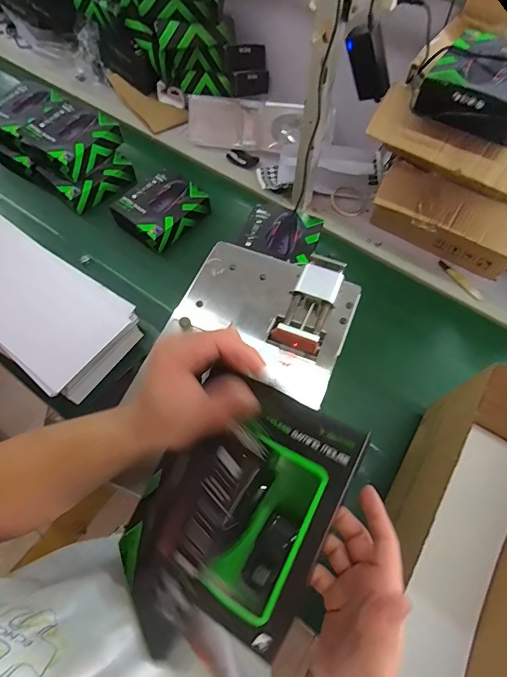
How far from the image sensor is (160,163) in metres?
1.04

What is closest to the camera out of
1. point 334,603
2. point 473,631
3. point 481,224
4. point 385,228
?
point 334,603

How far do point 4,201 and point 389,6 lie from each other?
94.8 cm

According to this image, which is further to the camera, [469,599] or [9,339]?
[9,339]

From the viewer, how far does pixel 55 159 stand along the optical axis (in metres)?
0.90

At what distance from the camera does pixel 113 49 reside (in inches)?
42.42

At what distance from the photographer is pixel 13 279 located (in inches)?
31.36

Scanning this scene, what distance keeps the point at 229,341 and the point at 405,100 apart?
0.60 meters

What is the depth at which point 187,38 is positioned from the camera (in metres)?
0.91

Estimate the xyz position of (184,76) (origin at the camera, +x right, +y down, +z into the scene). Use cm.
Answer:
(-18.4, -70.2, 101.2)

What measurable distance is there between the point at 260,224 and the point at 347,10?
1.207ft

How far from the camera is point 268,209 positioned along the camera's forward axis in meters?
0.83

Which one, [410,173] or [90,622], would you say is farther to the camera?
[410,173]

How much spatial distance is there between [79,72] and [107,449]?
133.1 centimetres

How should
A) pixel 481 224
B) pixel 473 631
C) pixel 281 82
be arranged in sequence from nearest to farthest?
pixel 473 631, pixel 481 224, pixel 281 82

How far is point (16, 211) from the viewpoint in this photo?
3.180ft

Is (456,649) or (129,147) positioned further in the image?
(129,147)

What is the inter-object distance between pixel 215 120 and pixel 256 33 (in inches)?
9.17

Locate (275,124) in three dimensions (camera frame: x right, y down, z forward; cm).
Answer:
(6.1, -57.7, 101.6)

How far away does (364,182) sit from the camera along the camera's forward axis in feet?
3.23

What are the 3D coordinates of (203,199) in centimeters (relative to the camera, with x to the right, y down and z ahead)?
(-12.2, -34.0, 91.9)

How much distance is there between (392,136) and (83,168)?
2.348 ft

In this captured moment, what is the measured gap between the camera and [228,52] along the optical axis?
91.2 centimetres
